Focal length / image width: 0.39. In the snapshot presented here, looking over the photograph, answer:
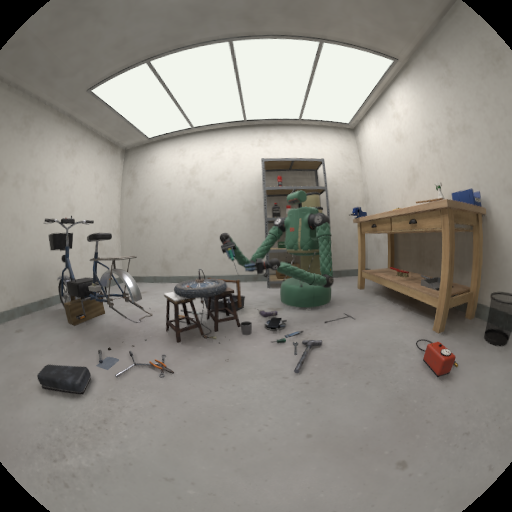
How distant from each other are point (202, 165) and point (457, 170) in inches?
136.17

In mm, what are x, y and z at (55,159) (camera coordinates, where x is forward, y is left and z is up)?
(1453, 2731, 1314)

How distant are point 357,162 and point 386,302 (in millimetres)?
2490

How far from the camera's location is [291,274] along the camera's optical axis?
4.753ft

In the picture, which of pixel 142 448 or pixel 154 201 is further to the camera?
pixel 154 201

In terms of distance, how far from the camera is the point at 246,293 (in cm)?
243.2

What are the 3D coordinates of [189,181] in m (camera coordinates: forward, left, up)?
(3.048, 1.120, 1.255)

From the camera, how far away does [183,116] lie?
7.969 ft

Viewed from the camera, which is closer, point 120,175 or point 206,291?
point 206,291

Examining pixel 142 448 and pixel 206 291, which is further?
pixel 206 291

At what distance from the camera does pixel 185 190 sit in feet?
10.05

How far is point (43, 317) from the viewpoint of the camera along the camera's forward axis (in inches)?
45.58

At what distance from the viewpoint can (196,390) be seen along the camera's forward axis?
72.0 centimetres

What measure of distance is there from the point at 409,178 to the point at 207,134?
3188 millimetres

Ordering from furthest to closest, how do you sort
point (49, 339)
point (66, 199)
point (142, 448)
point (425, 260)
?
1. point (66, 199)
2. point (425, 260)
3. point (49, 339)
4. point (142, 448)

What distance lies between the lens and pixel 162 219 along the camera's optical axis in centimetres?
311.9

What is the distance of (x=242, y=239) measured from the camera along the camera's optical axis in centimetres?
308.6

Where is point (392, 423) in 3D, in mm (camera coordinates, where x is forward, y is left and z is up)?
(400, -486, -596)

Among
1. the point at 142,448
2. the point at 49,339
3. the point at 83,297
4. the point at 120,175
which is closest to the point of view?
the point at 142,448

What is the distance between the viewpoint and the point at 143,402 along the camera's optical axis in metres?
0.58

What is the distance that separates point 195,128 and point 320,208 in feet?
8.48

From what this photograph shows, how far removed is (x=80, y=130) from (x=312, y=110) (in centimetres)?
370.5

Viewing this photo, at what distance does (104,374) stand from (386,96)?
12.740 ft
